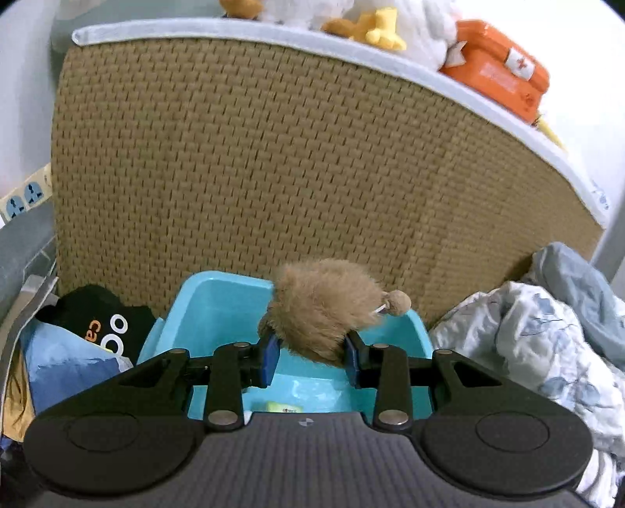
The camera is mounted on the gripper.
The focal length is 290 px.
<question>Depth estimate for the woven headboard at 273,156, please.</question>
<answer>323 mm.</answer>
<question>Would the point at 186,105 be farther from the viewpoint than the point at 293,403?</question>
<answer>No.</answer>
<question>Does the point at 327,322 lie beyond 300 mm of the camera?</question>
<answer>No.</answer>
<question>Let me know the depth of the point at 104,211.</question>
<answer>Estimated at 320 mm.</answer>
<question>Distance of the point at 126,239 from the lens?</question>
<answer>Depth: 344 mm.</answer>
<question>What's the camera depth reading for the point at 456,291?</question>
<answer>Its depth is about 446 mm.</answer>
